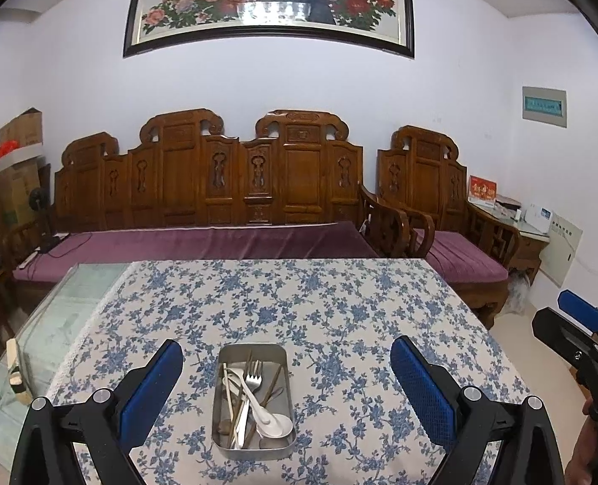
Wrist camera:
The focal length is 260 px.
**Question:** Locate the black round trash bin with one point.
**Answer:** can't see any black round trash bin

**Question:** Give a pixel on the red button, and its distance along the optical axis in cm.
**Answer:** can't see any red button

**Question:** Quick one: depth of the metal fork?
**Answer:** approx. 39.9cm

